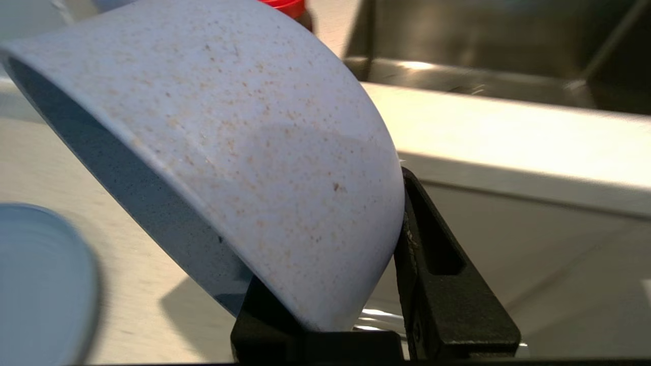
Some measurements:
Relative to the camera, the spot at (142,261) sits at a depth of 279 millimetres.
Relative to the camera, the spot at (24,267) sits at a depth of 273 millimetres.
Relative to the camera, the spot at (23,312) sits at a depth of 253 millimetres.
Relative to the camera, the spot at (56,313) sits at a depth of 251 millimetres.
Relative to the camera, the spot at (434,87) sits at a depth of 684 millimetres.
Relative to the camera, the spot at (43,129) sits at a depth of 387 millimetres.
